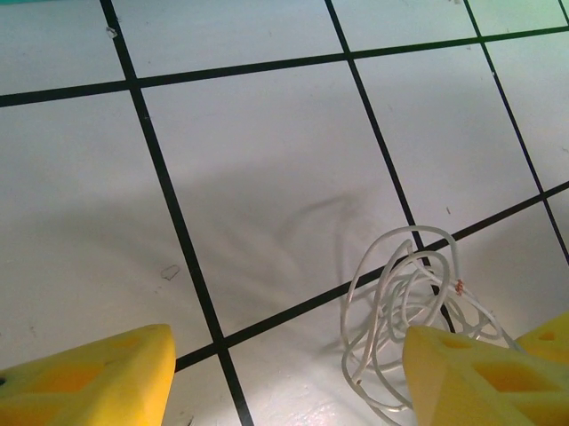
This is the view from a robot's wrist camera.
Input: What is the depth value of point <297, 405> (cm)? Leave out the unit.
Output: 12.9
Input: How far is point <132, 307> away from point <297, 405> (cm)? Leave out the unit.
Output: 6.9
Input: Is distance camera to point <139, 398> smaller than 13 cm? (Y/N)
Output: Y
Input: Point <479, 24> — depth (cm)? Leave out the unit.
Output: 21.1
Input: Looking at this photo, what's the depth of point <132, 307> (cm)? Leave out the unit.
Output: 11.5
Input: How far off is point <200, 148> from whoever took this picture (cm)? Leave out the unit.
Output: 13.4
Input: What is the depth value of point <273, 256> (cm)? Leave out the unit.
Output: 13.6
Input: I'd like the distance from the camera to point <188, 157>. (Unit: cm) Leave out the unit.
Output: 13.1
